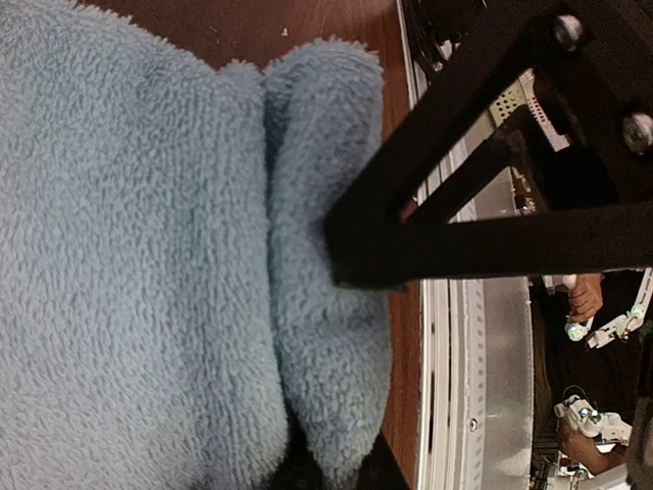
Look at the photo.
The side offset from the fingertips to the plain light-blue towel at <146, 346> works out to 0.036 m left.
